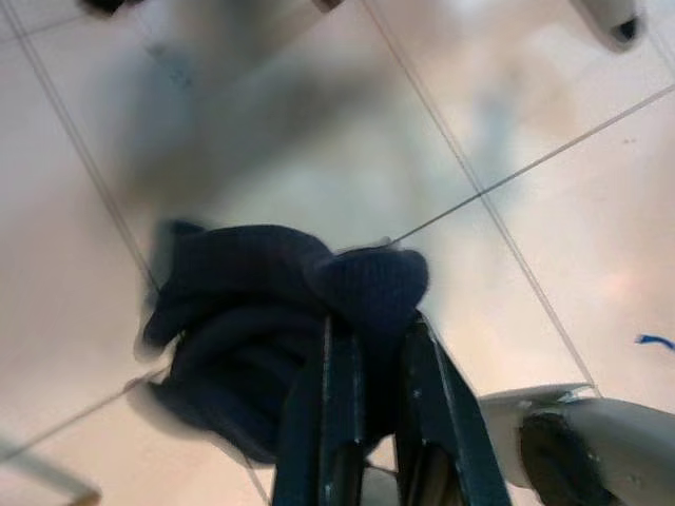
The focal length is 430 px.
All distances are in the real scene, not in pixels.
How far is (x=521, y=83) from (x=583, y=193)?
263mm

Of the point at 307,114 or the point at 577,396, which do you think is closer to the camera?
the point at 577,396

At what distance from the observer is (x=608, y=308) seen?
843 millimetres

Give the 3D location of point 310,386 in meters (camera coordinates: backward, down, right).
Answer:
(-0.075, 0.023, -0.005)

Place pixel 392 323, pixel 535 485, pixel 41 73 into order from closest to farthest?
pixel 392 323 < pixel 535 485 < pixel 41 73

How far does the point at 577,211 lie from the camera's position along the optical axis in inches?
34.37

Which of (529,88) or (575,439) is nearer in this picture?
(575,439)

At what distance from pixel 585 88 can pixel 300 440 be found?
1.097 meters

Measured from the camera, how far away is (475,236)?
0.812m

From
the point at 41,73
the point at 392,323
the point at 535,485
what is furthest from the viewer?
the point at 41,73

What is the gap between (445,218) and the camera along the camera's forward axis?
810mm

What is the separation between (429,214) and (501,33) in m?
0.447

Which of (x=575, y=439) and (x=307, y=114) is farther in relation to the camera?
(x=307, y=114)

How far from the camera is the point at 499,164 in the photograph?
854 millimetres

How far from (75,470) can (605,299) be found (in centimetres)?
95.8

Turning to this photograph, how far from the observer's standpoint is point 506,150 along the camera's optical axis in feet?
2.833

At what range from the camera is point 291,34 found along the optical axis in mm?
868

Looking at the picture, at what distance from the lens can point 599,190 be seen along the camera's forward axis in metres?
0.894

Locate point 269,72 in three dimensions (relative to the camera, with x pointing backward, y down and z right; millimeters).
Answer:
(-858, -361, -143)

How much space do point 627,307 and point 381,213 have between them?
0.530 meters

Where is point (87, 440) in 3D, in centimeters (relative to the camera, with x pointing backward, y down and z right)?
(-62.5, 27.3, -37.0)

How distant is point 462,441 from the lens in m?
0.068

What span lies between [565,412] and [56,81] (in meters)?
0.887
